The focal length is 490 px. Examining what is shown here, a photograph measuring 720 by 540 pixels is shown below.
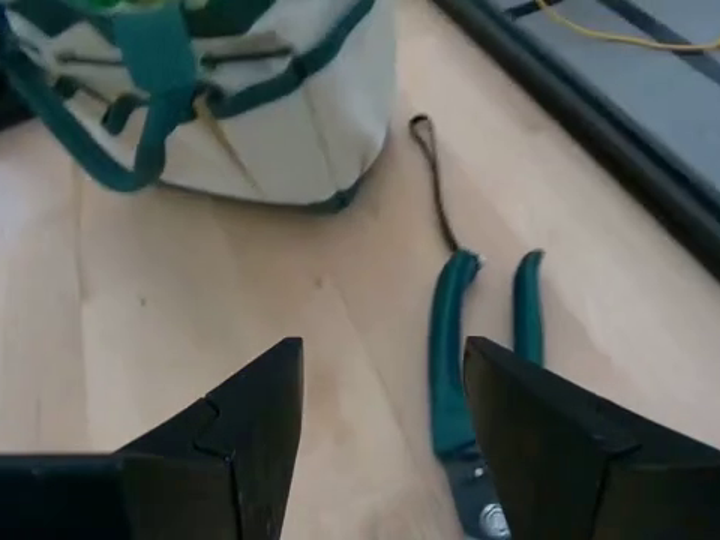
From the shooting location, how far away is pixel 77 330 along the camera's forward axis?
0.264 meters

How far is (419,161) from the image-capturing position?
0.297 meters

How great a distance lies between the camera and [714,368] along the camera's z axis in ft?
0.681

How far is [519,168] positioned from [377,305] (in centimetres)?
11.7

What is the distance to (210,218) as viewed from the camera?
296mm

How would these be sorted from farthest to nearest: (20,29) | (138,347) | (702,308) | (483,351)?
(138,347), (702,308), (20,29), (483,351)

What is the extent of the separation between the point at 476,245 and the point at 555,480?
0.195 m

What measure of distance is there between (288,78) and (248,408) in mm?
160

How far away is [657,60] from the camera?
1.582 metres

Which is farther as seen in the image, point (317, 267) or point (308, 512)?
point (317, 267)

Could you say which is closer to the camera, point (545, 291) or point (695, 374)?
point (695, 374)

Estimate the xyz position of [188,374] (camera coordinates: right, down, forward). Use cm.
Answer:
(-8.7, 5.3, 24.0)

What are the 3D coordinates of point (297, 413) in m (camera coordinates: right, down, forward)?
(-0.012, 0.028, 0.093)

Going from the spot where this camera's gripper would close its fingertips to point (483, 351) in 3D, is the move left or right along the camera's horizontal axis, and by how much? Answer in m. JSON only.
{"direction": "right", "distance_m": 0.020}

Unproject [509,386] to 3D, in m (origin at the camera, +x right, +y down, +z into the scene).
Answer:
(0.025, 0.020, 0.084)

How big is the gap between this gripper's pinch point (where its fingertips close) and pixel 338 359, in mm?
128

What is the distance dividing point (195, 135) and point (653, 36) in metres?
1.907

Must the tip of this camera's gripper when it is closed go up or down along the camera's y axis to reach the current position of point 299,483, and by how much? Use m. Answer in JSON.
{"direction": "down", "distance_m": 0.072}

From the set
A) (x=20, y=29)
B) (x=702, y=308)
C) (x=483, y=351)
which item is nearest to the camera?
(x=483, y=351)

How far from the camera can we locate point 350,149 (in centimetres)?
24.8

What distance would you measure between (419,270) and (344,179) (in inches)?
2.47

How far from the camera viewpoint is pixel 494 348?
0.322ft

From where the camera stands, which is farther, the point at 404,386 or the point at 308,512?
the point at 404,386

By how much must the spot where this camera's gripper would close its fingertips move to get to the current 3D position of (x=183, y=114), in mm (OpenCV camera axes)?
(-61, -69, 43)

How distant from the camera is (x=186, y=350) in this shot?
0.248 m

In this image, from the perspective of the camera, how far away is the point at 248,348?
0.799 feet

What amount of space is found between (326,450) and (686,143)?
60.76 inches
